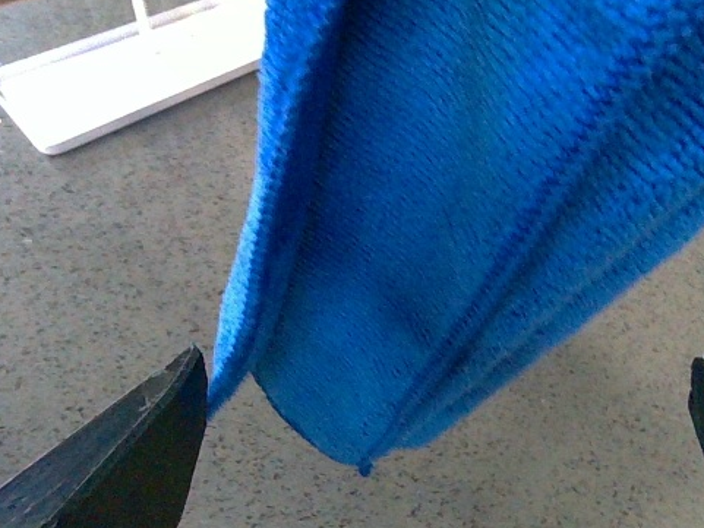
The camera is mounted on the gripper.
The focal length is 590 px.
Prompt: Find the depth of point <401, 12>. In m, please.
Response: Roughly 0.078 m.

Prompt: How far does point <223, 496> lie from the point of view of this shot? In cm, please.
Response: 28.7 cm or so.

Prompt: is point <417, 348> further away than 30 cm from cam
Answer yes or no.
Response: no

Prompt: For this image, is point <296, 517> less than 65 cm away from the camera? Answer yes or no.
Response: yes

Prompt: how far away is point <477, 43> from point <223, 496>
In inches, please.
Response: They're about 10.5 in apart.

